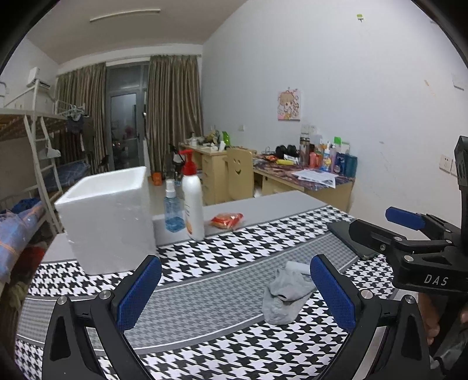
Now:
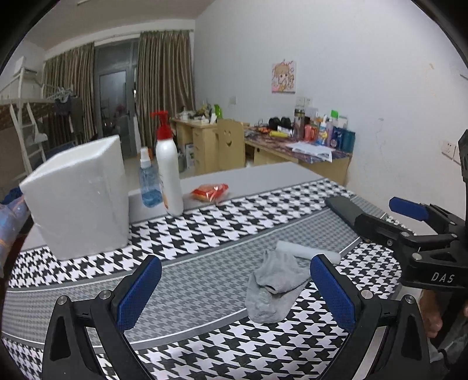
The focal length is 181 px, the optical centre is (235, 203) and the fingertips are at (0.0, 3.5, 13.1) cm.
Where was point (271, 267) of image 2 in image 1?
[282, 281]
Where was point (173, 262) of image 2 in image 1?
[200, 279]
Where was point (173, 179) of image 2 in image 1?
[197, 209]
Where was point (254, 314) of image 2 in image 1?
[270, 317]
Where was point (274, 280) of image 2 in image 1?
[285, 291]
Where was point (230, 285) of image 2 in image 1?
[249, 296]
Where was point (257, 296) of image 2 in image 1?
[272, 303]
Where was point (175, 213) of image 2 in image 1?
[197, 238]
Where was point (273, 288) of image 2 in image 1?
[284, 297]
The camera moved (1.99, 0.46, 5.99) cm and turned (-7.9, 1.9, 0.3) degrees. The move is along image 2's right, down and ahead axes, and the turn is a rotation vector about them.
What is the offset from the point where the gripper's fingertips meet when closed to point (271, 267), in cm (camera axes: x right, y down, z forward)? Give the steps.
In image 1: (282, 281)
Lens distortion: too large to triangulate
Depth by eye ≈ 21.3 cm
Right of the camera ≈ 4.5 cm
Down from the camera ≈ 7.9 cm
From the fingertips = (right, down, depth) - fingertips = (4.5, 7.9, 21.3) - (0.0, 3.5, 13.1) = (4.5, 4.4, 8.2) cm
Would the fingertips close on that exact spot? no
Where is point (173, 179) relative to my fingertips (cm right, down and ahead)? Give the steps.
In image 1: (197, 209)
Lens distortion: too large to triangulate
Depth by eye ≈ 30.6 cm
Right of the camera ≈ -11.0 cm
Down from the camera ≈ -4.2 cm
From the fingertips = (right, down, depth) - fingertips = (-11.0, -4.2, 30.6) - (0.0, 3.5, 13.1) = (-11.0, -7.7, 17.5) cm
Would the fingertips close on that exact spot? no
